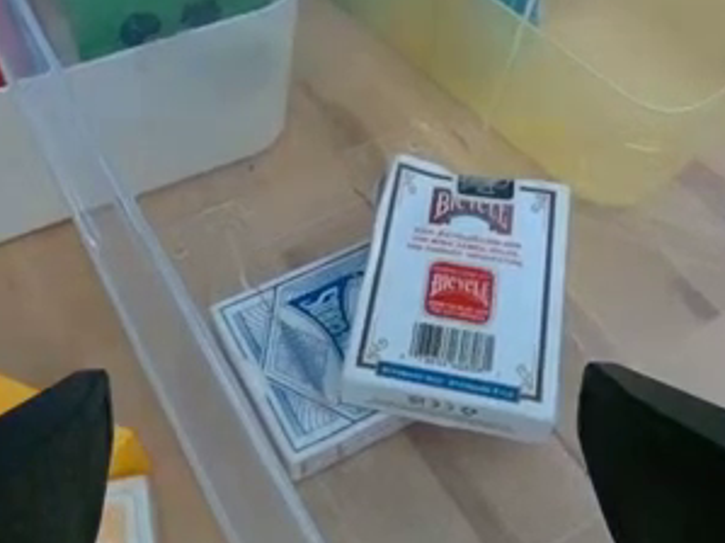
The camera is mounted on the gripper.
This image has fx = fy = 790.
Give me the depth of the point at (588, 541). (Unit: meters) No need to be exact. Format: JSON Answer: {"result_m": 0.26}
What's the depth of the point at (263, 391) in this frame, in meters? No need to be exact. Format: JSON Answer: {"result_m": 0.26}
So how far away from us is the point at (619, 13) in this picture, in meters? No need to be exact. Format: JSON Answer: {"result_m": 0.41}
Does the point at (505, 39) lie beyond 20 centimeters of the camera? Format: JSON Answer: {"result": true}
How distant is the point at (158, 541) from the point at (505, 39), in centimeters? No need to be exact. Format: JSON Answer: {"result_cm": 23}
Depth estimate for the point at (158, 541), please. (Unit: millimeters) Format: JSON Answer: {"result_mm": 247}
